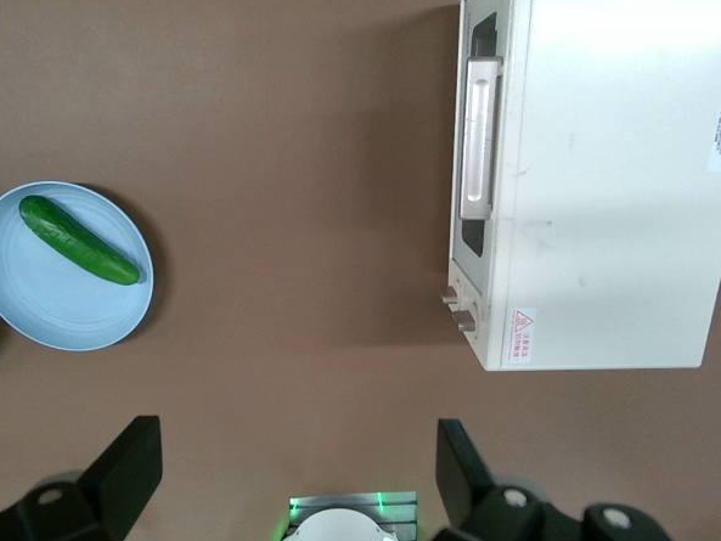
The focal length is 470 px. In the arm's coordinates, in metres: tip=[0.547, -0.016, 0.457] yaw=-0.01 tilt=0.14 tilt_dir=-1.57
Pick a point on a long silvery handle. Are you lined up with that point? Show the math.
Long silvery handle: at (478, 135)
Going straight down, the gripper lands at: (329, 206)
Gap right in the image ≈ 0.130 m
Gap up in the image ≈ 0.087 m
Image right, in the arm's axes = (cos(yaw), sin(yaw)) = (cos(-0.01), sin(-0.01)) = (1.000, -0.010)
Image up, in the arm's axes = (-sin(yaw), cos(yaw)) = (0.010, 1.000)
Move = gap right · image right + gap up · image up = 0.130 · (1.000, -0.010) + 0.087 · (0.010, 1.000) = (0.131, 0.086) m
Target = tip + move = (0.547, -0.016) + (0.131, 0.086) = (0.678, 0.070) m
Distance to move = √(0.131² + 0.086²) = 0.157 m
Lined up (within 0.02 m)? 0.157 ≥ 0.02, so no
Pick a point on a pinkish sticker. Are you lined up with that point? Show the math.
Pinkish sticker: at (523, 334)
Going straight down, the gripper lands at: (329, 206)
Gap right in the image ≈ 0.177 m
Gap up in the image ≈ -0.089 m
Image right, in the arm's axes = (cos(yaw), sin(yaw)) = (cos(-0.01), sin(-0.01)) = (1.000, -0.010)
Image up, in the arm's axes = (-sin(yaw), cos(yaw)) = (0.010, 1.000)
Move = gap right · image right + gap up · image up = 0.177 · (1.000, -0.010) + (-0.089) · (0.010, 1.000) = (0.176, -0.091) m
Target = tip + move = (0.547, -0.016) + (0.176, -0.091) = (0.723, -0.107) m
Distance to move = √(0.176² + (-0.091)²) = 0.198 m
Lined up (within 0.02 m)? 0.198 ≥ 0.02, so no
